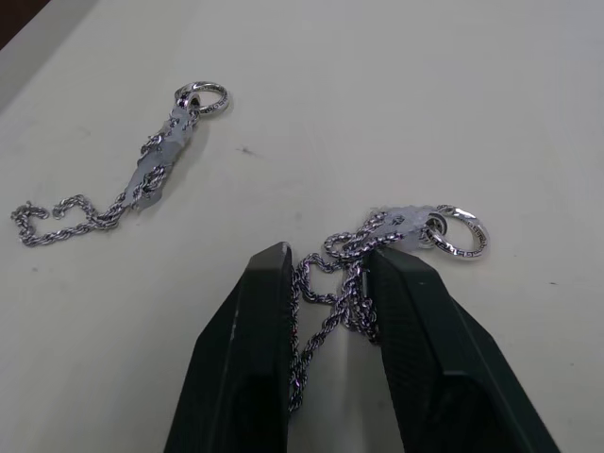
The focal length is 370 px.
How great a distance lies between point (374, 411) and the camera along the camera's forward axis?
0.083 metres

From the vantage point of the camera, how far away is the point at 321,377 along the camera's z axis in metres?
0.087

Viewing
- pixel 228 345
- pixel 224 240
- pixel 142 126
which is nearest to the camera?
pixel 228 345

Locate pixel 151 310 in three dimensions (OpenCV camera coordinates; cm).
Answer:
(-3.8, 2.2, 9.3)

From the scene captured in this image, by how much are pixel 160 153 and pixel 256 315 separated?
0.229 ft

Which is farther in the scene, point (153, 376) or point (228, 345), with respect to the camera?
point (153, 376)

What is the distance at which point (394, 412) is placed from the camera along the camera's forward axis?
0.083 metres

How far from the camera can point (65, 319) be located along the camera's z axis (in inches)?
3.59

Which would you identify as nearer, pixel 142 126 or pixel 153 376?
pixel 153 376

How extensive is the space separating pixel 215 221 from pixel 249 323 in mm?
49

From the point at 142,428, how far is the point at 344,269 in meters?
0.060

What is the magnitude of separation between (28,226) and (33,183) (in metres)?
0.017

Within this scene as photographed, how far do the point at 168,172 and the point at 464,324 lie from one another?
3.74 inches

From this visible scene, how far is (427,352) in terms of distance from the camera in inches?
2.39

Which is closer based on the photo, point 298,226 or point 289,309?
point 289,309

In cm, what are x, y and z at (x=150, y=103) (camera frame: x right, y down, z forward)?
(-5.6, -4.5, 13.6)

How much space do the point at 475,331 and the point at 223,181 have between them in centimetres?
8.3

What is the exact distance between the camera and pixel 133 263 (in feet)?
0.329

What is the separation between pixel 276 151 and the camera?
0.126 m

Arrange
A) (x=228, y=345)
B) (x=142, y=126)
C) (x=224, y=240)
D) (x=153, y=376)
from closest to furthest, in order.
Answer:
(x=228, y=345) < (x=153, y=376) < (x=224, y=240) < (x=142, y=126)

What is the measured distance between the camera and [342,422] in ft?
0.268

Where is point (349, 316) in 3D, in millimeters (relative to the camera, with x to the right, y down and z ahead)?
(13, 24, 95)

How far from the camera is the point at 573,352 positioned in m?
0.093
